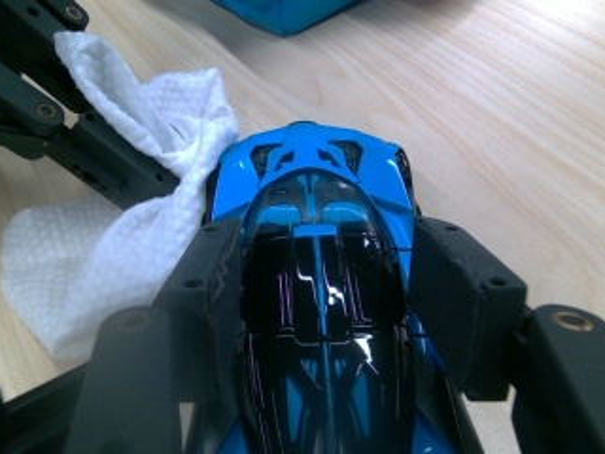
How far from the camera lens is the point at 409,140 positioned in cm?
17.2

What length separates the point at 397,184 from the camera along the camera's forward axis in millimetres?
114

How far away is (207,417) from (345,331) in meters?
0.033

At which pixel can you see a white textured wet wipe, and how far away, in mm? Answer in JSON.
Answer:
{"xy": [150, 241], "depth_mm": 113}

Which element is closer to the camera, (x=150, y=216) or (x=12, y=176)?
(x=150, y=216)

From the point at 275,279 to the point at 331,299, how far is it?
1.6 cm

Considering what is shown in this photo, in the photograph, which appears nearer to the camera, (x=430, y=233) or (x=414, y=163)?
(x=430, y=233)

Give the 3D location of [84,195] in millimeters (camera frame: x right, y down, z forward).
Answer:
(-87, -12, 161)

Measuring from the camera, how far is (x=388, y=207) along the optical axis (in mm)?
110

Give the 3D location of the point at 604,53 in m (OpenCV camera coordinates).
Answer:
(0.145, -0.083, 0.200)

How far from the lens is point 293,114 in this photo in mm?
183

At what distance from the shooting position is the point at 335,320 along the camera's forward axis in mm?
92

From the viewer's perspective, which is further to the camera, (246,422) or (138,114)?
(138,114)

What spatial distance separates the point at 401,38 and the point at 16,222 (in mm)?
195

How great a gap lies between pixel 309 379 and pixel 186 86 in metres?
0.121

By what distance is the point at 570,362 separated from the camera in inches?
2.20

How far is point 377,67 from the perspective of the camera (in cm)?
20.0

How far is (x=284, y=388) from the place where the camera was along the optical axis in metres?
0.077
